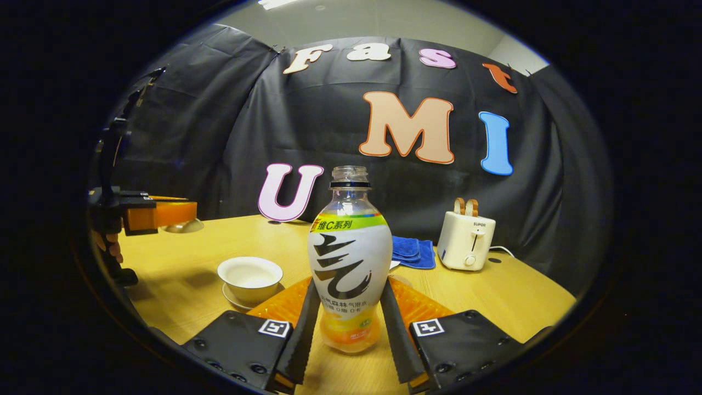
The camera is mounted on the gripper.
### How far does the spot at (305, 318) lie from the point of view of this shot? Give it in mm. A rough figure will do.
Seen from the camera, the spot at (305, 318) lies at a depth of 79 millimetres.

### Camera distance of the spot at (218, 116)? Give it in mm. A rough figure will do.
The z-distance from the camera to the spot at (218, 116) is 675 millimetres.

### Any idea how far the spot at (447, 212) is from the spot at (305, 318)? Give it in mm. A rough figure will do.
The segment joining the spot at (447, 212) and the spot at (305, 318) has a length of 602 millimetres.

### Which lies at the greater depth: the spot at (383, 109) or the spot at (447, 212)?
Depth comparison of the spot at (383, 109) and the spot at (447, 212): the farther is the spot at (383, 109).

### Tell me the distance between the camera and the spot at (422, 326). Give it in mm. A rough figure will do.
The spot at (422, 326) lies at roughly 62 millimetres from the camera.

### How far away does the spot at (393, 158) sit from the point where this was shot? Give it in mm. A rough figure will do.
The estimated depth of the spot at (393, 158) from the camera is 666 millimetres.

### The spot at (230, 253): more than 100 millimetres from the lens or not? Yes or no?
yes

